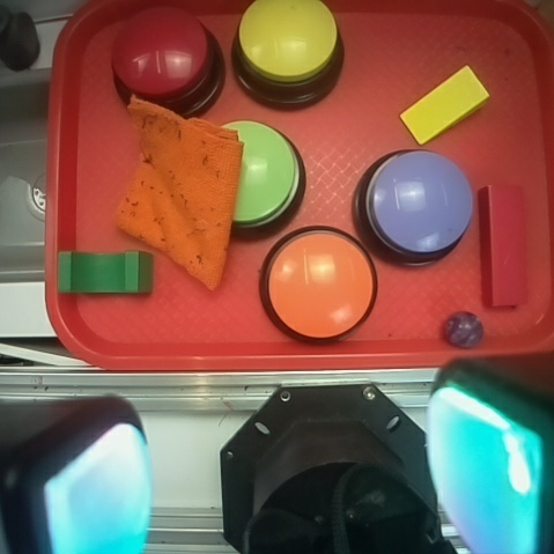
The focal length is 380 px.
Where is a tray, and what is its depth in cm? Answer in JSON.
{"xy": [407, 45], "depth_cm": 30.0}
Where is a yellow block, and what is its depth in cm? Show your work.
Pixel: (460, 95)
Edges: (411, 131), (479, 81)
Span in the image = √((479 - 411)² + (131 - 81)²) = 84 px
True span ≈ 6.1 cm
Depth = focal length · true span / span in the image = 380 · 6.1 / 84 = 27.6 cm
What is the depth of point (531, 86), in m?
0.300
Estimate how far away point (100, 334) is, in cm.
29.2
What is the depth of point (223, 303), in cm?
29.3
